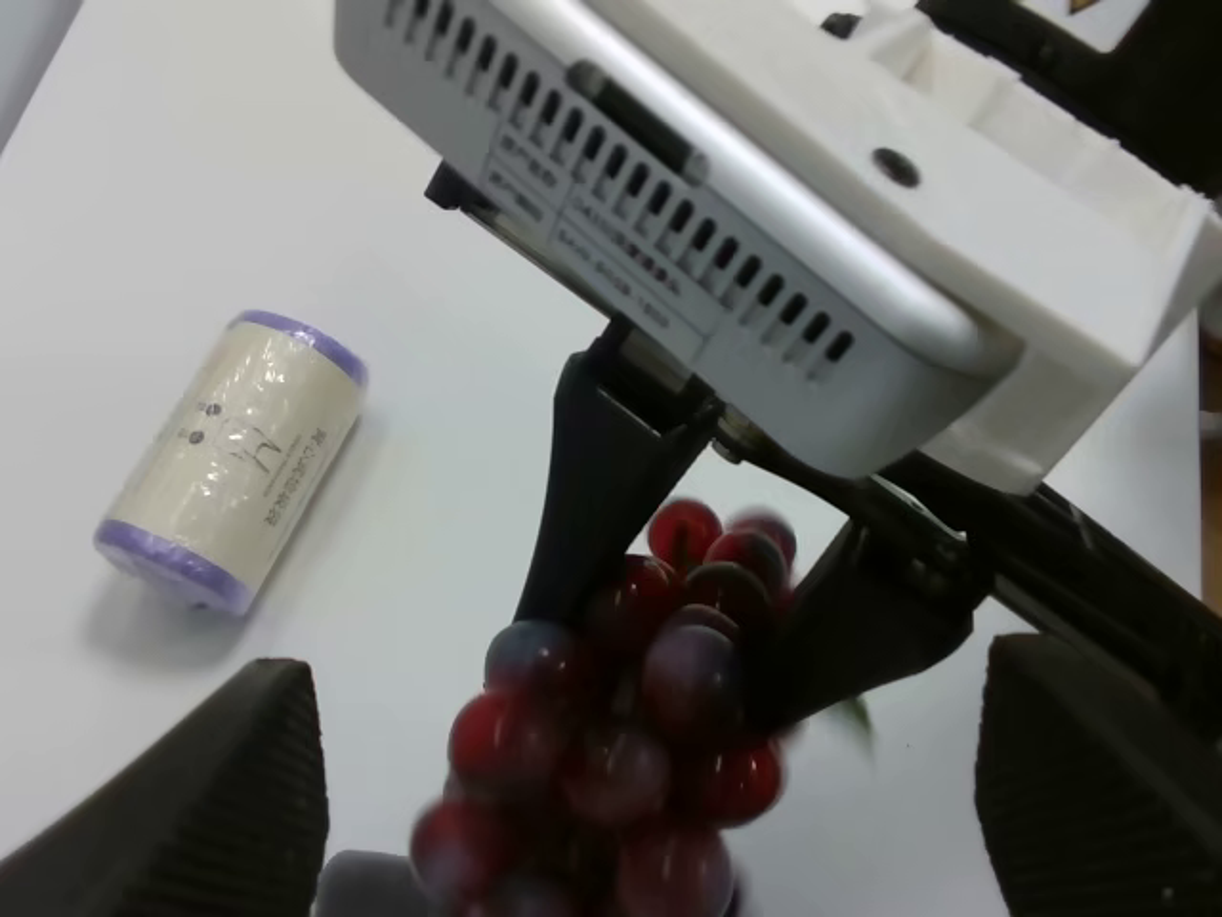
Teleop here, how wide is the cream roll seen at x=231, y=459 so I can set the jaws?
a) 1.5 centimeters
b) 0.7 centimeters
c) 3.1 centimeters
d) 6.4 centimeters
d
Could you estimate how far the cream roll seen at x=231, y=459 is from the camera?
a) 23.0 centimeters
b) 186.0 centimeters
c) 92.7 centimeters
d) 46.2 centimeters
d
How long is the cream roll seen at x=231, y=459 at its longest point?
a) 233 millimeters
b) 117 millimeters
b
